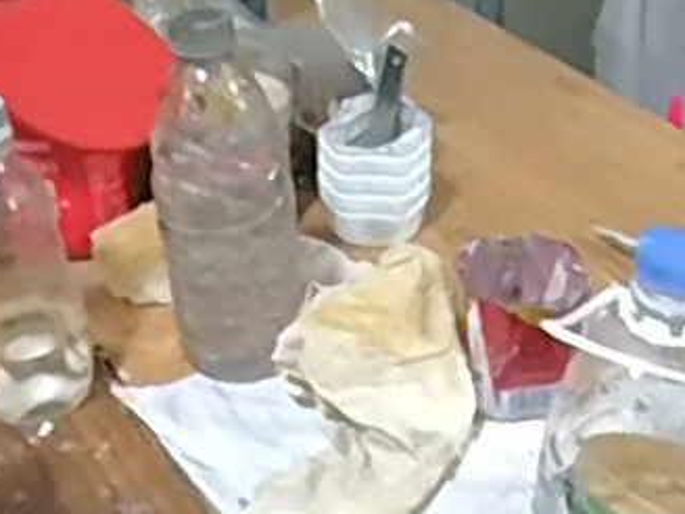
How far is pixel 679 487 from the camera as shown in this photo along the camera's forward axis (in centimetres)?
54.3

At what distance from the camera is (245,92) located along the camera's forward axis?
0.633 metres

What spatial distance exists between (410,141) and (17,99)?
0.230 meters

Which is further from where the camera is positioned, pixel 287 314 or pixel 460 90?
pixel 460 90

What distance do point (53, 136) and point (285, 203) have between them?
156 millimetres

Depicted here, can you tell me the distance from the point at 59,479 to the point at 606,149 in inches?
19.07

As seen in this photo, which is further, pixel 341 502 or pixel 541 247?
pixel 541 247

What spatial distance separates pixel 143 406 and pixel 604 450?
24.8 centimetres

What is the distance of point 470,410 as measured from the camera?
0.630 metres

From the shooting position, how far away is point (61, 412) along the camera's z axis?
67.6 centimetres

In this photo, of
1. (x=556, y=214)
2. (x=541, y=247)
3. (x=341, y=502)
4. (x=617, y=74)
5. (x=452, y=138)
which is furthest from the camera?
(x=617, y=74)

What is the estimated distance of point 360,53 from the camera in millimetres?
834

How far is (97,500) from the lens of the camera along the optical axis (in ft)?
2.004

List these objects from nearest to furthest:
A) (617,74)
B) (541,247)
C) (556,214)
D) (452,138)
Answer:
1. (541,247)
2. (556,214)
3. (452,138)
4. (617,74)

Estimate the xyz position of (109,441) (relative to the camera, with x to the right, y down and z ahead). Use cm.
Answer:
(-11.8, 9.4, 65.0)

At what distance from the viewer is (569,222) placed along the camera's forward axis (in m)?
0.828

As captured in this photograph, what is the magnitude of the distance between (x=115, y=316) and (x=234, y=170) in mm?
165

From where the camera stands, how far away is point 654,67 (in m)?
1.555

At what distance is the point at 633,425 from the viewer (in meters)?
0.567

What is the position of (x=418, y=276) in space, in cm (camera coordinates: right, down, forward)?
(3.9, 1.0, 64.0)

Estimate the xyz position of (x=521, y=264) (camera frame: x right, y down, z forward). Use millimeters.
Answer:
(97, 4, 686)

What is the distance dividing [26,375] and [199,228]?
0.382 feet

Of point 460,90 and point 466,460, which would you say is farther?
point 460,90
